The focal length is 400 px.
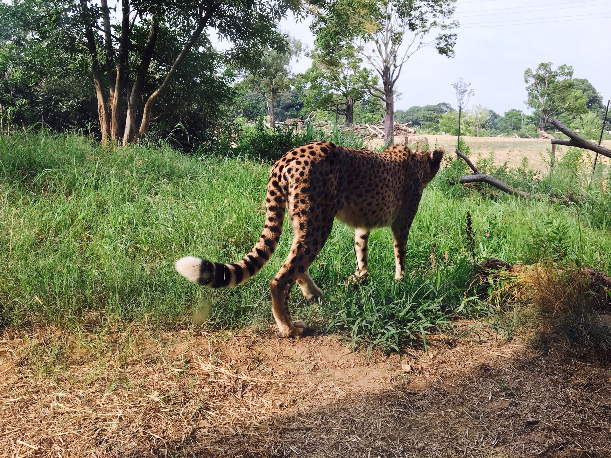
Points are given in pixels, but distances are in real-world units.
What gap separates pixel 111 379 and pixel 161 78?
8089 millimetres

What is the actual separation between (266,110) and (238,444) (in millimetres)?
34722

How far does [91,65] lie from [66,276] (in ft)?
21.4

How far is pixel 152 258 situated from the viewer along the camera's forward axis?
3.40m

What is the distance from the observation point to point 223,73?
952cm

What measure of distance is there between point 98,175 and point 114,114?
152 inches

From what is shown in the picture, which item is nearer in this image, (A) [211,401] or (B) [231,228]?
(A) [211,401]

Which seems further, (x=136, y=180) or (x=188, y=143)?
(x=188, y=143)

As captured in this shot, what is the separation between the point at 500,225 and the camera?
4492 millimetres

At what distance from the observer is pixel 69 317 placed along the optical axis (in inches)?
106

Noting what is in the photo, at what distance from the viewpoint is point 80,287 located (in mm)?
2910

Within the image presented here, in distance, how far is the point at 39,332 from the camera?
265 cm

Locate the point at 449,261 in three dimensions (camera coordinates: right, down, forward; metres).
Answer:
(1.26, 0.28, 3.51)

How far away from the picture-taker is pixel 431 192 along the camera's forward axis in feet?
18.6

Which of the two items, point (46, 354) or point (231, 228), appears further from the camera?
point (231, 228)

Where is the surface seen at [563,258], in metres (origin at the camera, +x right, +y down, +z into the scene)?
(2.03, 0.23, 3.16)

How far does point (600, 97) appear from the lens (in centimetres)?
4009

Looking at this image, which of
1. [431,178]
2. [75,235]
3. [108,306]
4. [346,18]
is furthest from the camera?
[346,18]

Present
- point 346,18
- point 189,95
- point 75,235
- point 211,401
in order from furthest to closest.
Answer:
point 346,18
point 189,95
point 75,235
point 211,401

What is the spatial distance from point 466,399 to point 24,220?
370cm

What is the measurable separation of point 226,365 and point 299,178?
1.26 meters

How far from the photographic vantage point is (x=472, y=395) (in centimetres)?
229

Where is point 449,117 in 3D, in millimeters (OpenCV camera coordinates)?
(13455, -10451, 37531)
